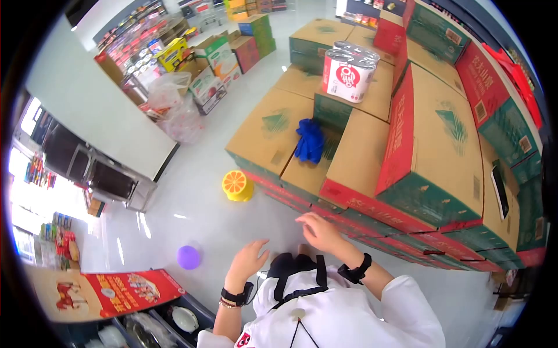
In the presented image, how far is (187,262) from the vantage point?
50.87 inches

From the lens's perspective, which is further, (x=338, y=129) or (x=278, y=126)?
(x=278, y=126)

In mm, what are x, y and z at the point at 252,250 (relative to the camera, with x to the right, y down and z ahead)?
(-81, 199, 458)

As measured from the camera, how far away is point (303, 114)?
714 millimetres

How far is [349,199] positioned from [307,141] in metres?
0.251

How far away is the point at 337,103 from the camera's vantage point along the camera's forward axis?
54.6 centimetres

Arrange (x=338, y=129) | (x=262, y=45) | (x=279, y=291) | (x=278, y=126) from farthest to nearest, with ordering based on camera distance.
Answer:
(x=262, y=45), (x=278, y=126), (x=338, y=129), (x=279, y=291)

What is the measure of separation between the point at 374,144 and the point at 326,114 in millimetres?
234

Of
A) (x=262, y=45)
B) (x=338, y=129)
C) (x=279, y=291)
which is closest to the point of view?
(x=279, y=291)

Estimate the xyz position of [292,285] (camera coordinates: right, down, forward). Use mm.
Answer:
(30, 322, 462)

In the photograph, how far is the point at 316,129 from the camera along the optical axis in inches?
24.76

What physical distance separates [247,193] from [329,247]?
1093 millimetres

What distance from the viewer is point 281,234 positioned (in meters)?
1.328

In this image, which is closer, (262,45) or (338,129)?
(338,129)

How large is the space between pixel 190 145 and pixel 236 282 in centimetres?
176.9

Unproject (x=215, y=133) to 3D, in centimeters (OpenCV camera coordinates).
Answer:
(-78.8, -52.3, 197.6)

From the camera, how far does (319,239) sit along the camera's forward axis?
0.438 meters

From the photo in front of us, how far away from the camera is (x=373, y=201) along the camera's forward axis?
0.439 meters

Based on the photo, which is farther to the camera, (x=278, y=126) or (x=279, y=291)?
(x=278, y=126)

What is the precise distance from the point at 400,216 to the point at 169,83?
207.4 cm

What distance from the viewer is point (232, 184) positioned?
140.1 centimetres

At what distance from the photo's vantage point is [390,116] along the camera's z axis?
477 millimetres

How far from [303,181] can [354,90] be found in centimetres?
35.9
